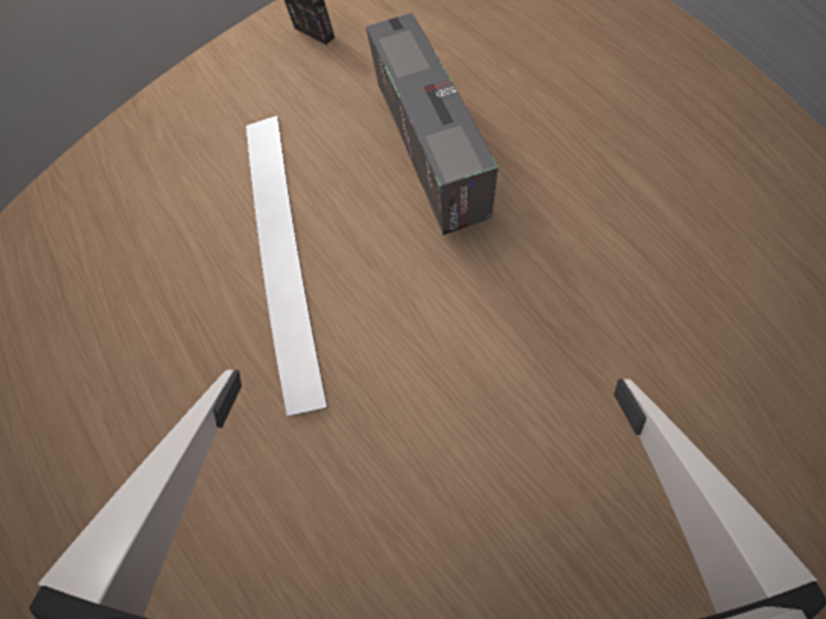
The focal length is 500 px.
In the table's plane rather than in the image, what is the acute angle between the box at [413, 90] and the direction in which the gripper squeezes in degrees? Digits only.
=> 70
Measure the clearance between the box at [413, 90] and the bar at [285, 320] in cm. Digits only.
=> 10
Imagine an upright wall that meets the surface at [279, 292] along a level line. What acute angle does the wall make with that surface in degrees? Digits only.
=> 90
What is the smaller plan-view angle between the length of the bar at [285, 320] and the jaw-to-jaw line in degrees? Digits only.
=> 75
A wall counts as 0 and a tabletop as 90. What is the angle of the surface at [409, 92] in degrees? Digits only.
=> 90
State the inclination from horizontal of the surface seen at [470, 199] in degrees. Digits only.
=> 90
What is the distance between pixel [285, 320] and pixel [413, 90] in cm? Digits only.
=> 20
